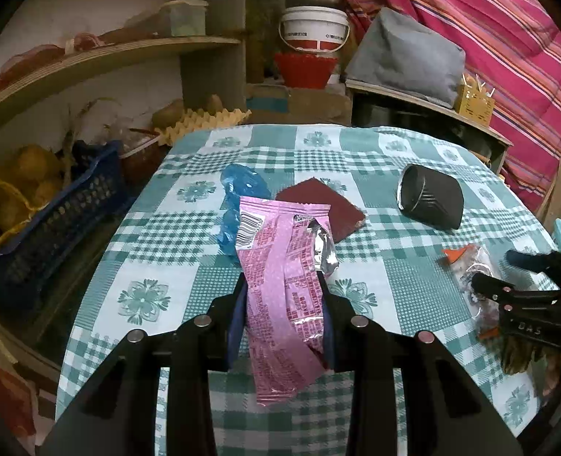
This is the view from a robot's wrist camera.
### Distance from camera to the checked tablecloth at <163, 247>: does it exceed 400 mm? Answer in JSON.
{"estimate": false}

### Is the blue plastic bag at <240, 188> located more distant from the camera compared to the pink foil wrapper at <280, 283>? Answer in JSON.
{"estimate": true}

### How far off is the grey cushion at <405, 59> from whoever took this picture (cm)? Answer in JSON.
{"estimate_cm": 58.4}

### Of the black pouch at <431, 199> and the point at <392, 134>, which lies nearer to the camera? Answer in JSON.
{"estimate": "black pouch at <431, 199>"}

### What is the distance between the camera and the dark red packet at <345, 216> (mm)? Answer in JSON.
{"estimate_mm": 213}

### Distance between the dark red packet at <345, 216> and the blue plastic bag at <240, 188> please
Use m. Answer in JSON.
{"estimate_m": 0.103}

